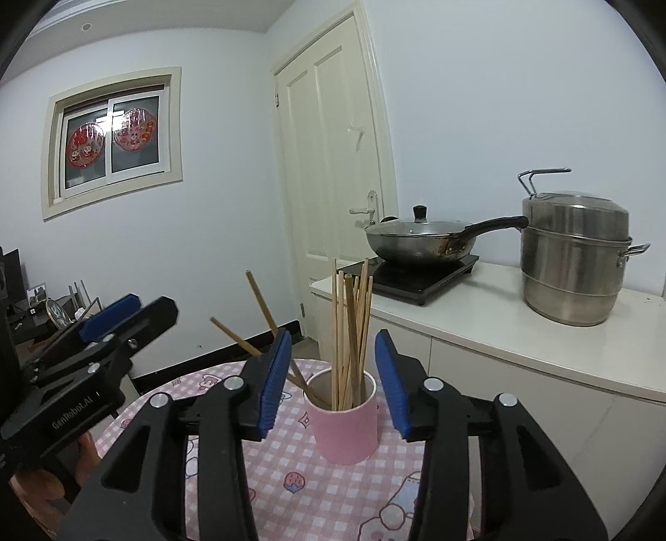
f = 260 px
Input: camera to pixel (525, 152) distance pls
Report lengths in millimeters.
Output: 550mm
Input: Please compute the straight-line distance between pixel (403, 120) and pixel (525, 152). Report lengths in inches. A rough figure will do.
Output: 19in
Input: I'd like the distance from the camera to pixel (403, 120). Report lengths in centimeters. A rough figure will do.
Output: 86cm
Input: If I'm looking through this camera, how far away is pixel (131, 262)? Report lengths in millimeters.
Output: 1217mm
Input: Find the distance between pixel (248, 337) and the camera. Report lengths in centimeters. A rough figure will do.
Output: 176cm
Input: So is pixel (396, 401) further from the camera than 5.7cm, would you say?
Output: yes
